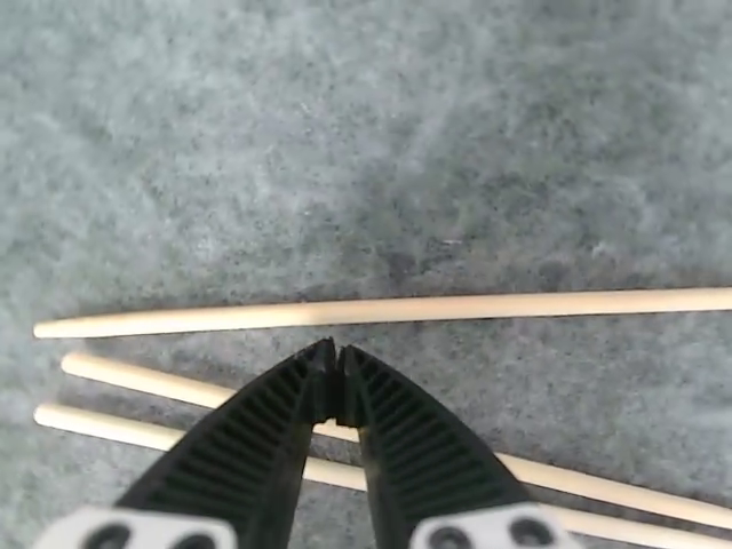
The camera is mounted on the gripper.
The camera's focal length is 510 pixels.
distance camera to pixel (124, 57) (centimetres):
12
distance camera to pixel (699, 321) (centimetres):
13
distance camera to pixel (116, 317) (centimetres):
13
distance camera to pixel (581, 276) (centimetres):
13
